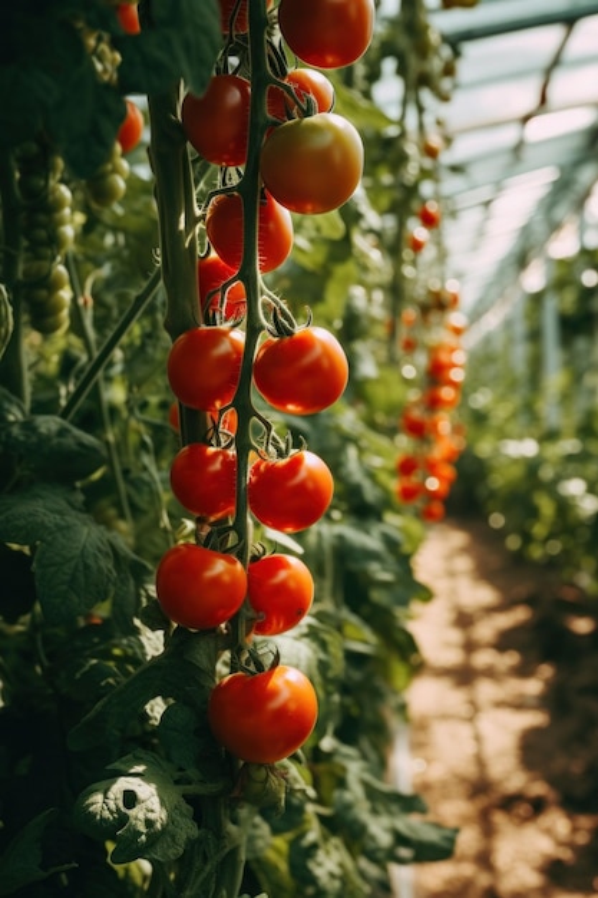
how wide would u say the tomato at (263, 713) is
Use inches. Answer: 2 inches
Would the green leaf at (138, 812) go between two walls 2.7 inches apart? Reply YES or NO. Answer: YES
